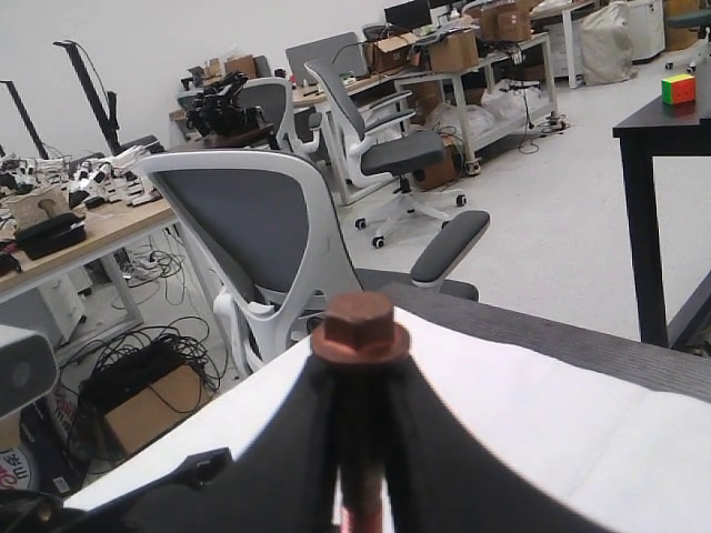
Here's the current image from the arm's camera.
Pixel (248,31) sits 482 centimeters from the camera.
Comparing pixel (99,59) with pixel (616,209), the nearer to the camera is pixel (616,209).
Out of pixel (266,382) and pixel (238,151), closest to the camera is pixel (266,382).
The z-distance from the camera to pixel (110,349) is 234 centimeters.
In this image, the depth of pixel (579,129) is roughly 376 centimeters.
